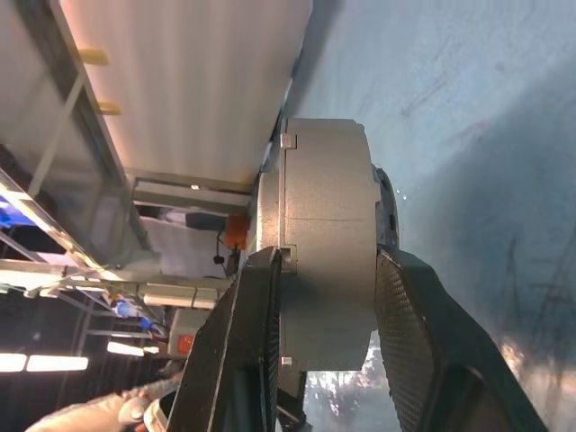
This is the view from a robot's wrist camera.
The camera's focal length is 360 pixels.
(1) What distance separates the housing located at <328, 243> from the camera? I need it in millimeters. No need to be exact. Tell me briefly.
Solution: The housing located at <328, 243> sits about 92 mm away.
(2) Quick one: depth of point <188, 373>? I need it in millimeters. No need to be exact. Tell me briefly.
Solution: 63 mm from the camera.
(3) What depth would a depth sensor at the camera report for point <451, 28>? I need it in millimeters. No need to be exact. Tell me briefly.
Solution: Approximately 212 mm.
(4) Find the distance between point <229, 329> and the camera. I need it in millimeters. No need to be exact. Tell me briefly.
Solution: It's roughly 67 mm from the lens.
